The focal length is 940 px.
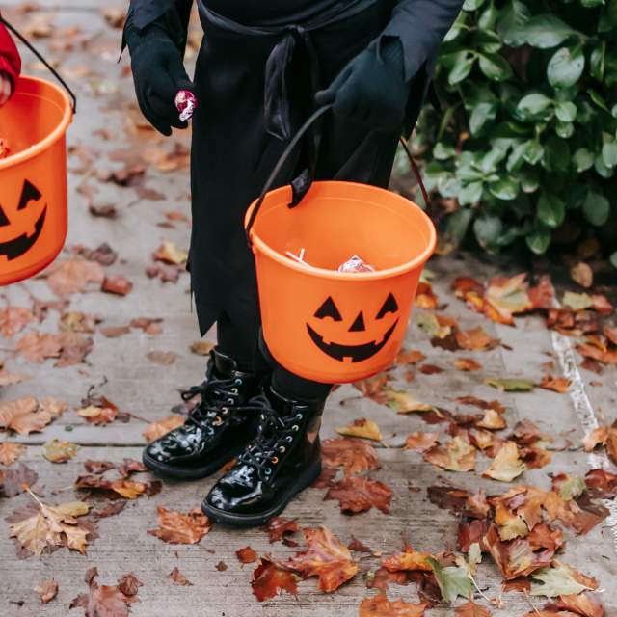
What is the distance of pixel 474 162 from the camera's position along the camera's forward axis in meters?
3.50

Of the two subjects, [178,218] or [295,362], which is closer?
[295,362]

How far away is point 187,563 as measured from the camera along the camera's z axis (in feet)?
7.88

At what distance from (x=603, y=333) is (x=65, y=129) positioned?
2091 mm

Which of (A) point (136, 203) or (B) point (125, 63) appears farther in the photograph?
(B) point (125, 63)

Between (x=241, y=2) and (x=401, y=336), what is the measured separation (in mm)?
843

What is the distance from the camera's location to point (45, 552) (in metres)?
2.40

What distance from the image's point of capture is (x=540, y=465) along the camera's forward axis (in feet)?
9.09

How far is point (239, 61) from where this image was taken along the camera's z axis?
2.19m

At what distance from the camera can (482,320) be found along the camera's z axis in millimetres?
3461

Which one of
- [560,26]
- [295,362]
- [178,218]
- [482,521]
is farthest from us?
[178,218]

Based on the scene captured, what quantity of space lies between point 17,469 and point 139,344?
728mm

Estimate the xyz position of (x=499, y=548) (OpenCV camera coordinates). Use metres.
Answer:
(0.50, 0.63, 2.45)

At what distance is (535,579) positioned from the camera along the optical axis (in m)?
2.38

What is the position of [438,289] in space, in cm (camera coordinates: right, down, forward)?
(50, -7, 362)

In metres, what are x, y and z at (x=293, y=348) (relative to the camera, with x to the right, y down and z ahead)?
(-0.03, 0.09, 2.10)

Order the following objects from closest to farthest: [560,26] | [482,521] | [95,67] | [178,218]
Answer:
[482,521] → [560,26] → [178,218] → [95,67]

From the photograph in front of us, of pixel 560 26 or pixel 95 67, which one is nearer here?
pixel 560 26

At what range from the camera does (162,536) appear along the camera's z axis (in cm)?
247

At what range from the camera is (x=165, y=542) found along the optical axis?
246 centimetres

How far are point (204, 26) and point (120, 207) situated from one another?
1962mm

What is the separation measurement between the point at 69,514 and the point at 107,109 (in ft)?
9.34

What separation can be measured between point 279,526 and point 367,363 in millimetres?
658
